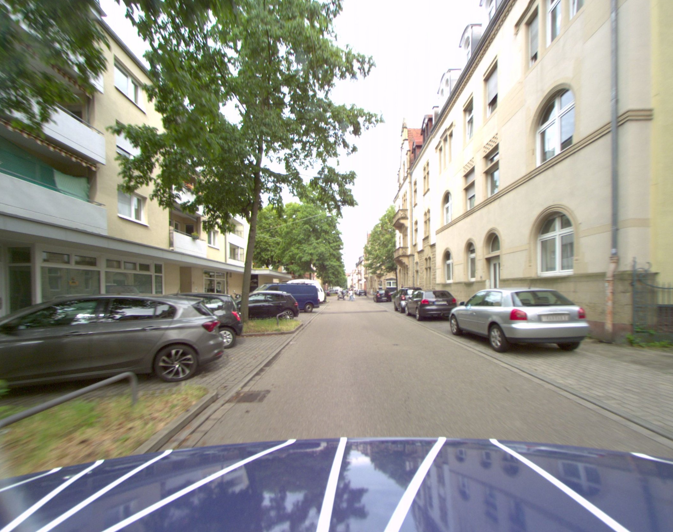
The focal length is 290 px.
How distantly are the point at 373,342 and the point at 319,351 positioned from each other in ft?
5.77

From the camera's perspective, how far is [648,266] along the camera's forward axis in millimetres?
6460

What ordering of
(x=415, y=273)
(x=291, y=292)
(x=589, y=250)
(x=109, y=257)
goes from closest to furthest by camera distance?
1. (x=589, y=250)
2. (x=109, y=257)
3. (x=291, y=292)
4. (x=415, y=273)

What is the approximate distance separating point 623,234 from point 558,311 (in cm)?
306

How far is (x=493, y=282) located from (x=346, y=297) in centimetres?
2601

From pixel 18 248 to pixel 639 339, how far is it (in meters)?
17.2

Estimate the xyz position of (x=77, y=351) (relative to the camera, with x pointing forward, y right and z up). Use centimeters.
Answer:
(427, -377, -126)

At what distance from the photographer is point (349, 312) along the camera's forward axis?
20.1 m

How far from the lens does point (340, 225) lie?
34020 millimetres

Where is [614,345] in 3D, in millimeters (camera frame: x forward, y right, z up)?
(6615, 6649, -1883)

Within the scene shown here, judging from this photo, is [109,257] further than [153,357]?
Yes

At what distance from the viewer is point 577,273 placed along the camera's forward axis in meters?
8.00

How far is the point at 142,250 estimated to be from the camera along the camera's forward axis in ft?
40.4

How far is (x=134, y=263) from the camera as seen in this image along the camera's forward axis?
13881 millimetres

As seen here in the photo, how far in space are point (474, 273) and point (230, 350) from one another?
13018 mm

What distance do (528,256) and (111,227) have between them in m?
16.4

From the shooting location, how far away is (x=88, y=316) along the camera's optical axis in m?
4.58

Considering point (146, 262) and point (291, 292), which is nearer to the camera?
point (146, 262)

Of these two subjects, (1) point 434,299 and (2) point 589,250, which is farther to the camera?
(1) point 434,299

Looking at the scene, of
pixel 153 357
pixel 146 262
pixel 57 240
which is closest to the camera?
pixel 153 357

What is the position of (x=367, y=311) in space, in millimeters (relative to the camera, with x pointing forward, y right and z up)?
(19632, 2152, -3116)

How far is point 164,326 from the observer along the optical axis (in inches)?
193

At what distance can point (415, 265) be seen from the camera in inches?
1051
